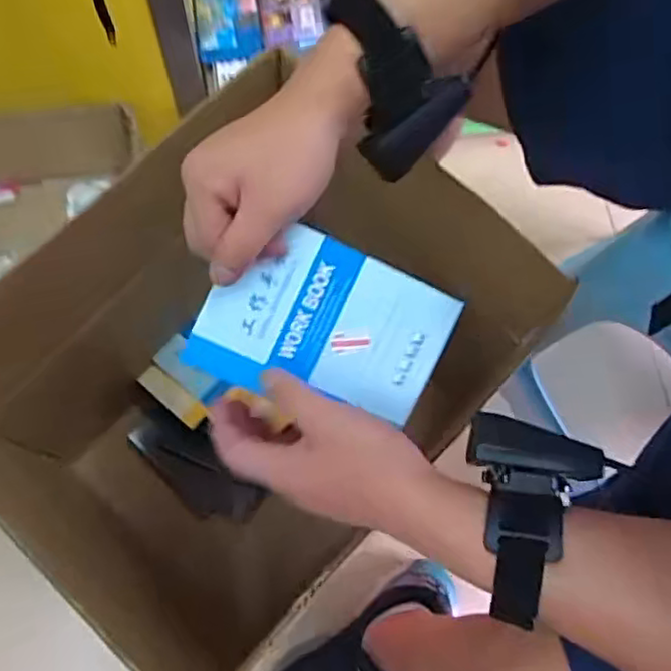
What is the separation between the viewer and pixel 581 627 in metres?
0.327

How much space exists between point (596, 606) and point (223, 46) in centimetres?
76.0

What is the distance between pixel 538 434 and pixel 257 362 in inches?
6.48

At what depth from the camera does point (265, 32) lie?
848mm

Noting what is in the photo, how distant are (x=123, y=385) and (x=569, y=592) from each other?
0.646 m

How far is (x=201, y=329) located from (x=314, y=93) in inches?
5.68

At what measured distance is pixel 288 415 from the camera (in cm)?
36.9

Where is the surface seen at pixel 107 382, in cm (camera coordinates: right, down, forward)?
(-28.4, 5.9, 82.9)

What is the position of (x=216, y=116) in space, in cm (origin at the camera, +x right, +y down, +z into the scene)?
(-9.6, -17.3, 53.0)

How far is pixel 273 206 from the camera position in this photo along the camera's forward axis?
35.6 cm

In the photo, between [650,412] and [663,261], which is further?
[650,412]

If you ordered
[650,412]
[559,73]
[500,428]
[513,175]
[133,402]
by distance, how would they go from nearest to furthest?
[500,428]
[559,73]
[650,412]
[133,402]
[513,175]

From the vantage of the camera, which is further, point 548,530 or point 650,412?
point 650,412

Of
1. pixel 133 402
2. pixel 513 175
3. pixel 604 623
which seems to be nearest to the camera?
pixel 604 623

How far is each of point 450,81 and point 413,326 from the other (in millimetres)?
148

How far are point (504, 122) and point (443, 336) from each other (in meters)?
0.229

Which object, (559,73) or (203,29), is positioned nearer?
(559,73)

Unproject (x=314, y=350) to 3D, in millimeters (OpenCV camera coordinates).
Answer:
(-13, 9, 400)

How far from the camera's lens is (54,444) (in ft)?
2.601

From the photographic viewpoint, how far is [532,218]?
3.272 feet

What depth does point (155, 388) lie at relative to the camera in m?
0.798

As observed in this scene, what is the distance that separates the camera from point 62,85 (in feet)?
2.607

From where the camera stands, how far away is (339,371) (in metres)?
0.405
